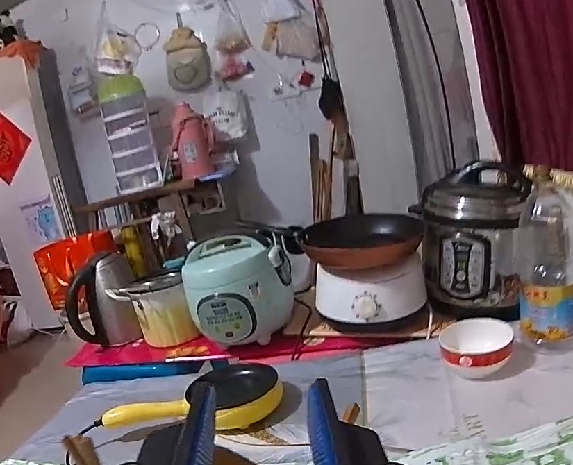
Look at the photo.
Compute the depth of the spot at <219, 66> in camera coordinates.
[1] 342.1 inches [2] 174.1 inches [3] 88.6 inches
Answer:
3
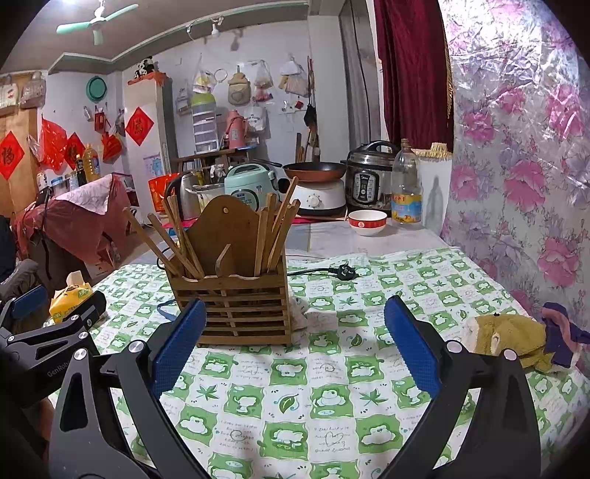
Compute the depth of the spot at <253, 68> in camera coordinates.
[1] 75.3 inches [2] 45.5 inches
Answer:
1
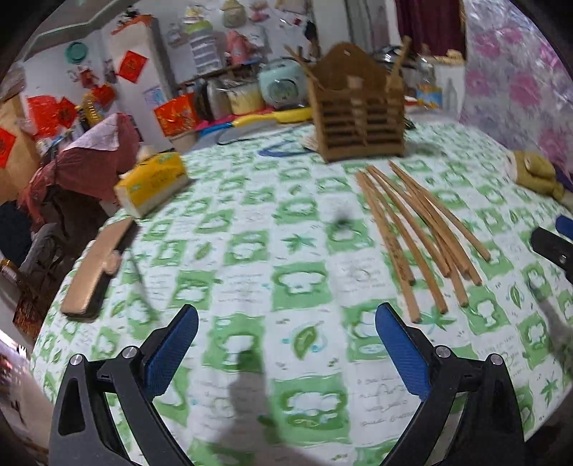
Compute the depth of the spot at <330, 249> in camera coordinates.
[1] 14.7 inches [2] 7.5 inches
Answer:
2
